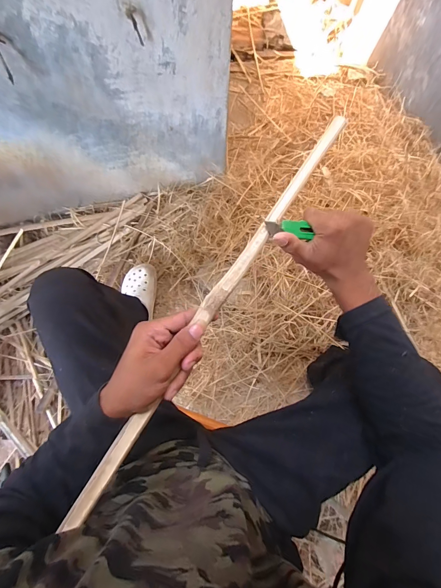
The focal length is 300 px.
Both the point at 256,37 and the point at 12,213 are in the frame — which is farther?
the point at 256,37

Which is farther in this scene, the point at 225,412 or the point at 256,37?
the point at 256,37

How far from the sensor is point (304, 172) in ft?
1.156

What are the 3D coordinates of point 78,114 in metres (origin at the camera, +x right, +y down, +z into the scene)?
(-0.327, -0.414, 0.691)

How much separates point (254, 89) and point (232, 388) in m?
1.134

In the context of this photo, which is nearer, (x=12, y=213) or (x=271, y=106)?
(x=12, y=213)

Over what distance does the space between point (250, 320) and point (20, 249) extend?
756 millimetres

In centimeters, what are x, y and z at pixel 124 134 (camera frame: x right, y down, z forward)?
(-24.6, -41.0, 77.0)

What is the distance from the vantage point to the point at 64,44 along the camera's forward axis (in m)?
0.557

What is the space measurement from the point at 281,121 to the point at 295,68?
0.305 meters

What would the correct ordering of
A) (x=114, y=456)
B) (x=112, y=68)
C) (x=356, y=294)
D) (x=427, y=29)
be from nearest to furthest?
(x=114, y=456), (x=356, y=294), (x=112, y=68), (x=427, y=29)

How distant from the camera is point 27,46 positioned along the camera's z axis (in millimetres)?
546

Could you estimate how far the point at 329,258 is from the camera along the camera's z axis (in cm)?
36.1

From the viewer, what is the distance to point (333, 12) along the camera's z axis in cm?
125.2

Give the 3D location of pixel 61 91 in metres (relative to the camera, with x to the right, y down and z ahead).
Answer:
(-0.333, -0.425, 0.630)

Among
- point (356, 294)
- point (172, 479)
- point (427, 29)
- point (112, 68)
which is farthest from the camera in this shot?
point (427, 29)

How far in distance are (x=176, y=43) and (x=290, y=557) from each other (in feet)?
3.109

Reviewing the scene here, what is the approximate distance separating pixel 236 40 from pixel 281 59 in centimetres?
21.1

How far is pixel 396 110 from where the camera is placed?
105.2cm

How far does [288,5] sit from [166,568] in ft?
6.104

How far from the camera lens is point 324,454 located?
0.458 meters

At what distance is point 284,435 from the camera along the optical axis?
0.514 metres

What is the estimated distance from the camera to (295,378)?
86.4cm
